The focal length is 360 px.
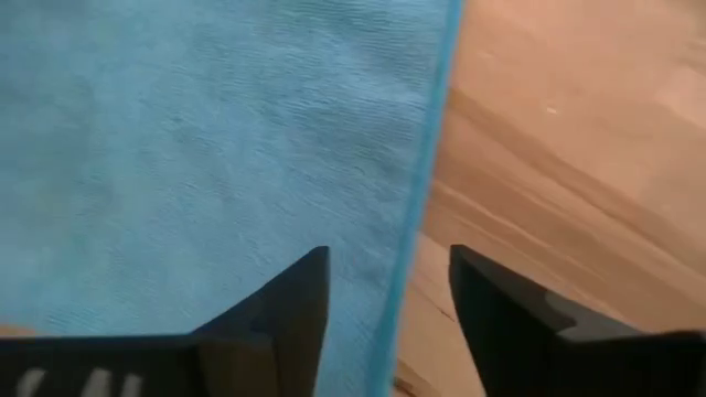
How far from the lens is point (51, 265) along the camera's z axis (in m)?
0.164

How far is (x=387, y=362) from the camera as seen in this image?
0.448ft

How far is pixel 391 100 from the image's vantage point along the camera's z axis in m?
0.146

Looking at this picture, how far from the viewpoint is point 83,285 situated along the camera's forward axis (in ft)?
0.526

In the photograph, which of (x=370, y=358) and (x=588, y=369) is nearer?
(x=588, y=369)

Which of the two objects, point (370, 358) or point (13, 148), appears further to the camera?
point (13, 148)

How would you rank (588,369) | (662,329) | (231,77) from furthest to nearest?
1. (231,77)
2. (662,329)
3. (588,369)

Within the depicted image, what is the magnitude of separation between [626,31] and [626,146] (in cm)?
4.4

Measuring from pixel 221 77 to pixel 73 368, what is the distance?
0.146 m

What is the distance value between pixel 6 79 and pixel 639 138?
0.286m

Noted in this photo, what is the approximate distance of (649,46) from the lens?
132 mm

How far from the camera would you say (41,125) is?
172 millimetres

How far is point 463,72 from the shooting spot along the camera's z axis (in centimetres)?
14.2

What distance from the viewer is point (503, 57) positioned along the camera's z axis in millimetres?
140

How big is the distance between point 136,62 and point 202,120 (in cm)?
4.7

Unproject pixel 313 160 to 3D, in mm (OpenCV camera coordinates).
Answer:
(-18, -16, 149)

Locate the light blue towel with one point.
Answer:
[200, 145]

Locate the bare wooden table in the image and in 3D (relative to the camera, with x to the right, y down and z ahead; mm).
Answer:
(574, 145), at (82, -21, 133)

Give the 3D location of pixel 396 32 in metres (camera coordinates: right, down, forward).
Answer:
(0.017, -0.070, 0.148)
